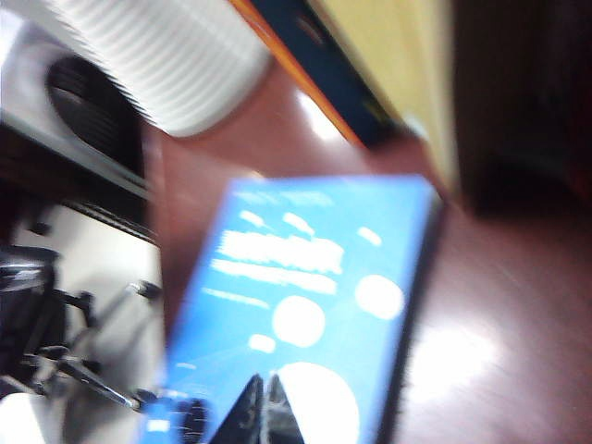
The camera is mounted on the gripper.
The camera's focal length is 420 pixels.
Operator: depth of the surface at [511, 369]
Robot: 20.0 cm
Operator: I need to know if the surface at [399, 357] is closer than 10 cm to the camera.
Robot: no
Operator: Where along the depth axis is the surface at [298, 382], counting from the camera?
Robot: 25.0 cm
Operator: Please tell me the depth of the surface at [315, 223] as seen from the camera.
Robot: 28.7 cm
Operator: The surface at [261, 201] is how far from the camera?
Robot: 32.8 cm
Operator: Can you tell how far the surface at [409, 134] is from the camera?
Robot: 29.1 cm
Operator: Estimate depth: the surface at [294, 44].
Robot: 24.1 cm
